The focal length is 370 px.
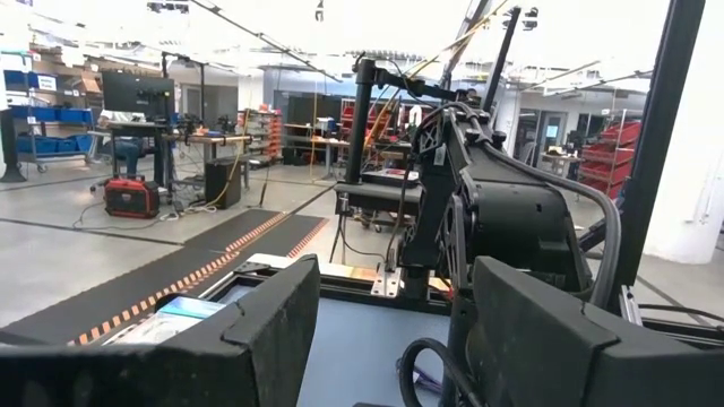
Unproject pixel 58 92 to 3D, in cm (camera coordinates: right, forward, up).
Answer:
(-387.2, 456.6, 144.6)

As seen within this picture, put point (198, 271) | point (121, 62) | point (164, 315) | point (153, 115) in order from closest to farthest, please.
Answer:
1. point (164, 315)
2. point (198, 271)
3. point (153, 115)
4. point (121, 62)

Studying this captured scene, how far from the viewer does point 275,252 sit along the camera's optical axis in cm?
314.4

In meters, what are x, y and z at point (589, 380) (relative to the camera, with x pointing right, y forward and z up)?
(0.037, 0.060, -0.029)

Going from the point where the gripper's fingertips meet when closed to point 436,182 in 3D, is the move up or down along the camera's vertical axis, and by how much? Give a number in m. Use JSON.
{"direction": "up", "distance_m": 0.051}

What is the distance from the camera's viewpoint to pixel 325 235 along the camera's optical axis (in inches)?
143.05

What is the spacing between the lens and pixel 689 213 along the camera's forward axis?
3.430m

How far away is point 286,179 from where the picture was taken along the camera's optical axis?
18.503ft

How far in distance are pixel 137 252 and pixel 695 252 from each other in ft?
16.533

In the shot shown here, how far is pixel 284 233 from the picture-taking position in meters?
3.623

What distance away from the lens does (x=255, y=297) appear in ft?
0.248

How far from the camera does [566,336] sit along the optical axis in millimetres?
65

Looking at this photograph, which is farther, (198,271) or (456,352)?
(198,271)

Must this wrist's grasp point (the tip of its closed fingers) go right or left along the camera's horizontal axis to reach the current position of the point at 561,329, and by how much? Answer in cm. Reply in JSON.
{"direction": "right", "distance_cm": 2.6}

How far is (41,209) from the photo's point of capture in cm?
373.1

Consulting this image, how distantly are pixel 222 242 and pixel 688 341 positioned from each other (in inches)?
126.12

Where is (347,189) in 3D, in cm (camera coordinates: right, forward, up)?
(-5.7, 120.1, 5.7)

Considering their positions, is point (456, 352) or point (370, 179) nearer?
point (456, 352)

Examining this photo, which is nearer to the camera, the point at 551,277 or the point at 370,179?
the point at 551,277

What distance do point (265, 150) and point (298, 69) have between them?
4.208 feet

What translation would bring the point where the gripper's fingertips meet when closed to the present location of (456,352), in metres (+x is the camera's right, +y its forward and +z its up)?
(0.051, 0.136, -0.079)

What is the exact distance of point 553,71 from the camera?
4.752m

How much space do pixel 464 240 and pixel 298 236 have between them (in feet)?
11.247

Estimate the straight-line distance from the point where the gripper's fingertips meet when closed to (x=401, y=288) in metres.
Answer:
0.650

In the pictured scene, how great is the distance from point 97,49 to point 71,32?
364 mm

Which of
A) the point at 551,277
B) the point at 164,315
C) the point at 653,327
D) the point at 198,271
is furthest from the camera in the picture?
the point at 198,271

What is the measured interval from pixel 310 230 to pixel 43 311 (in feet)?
7.167
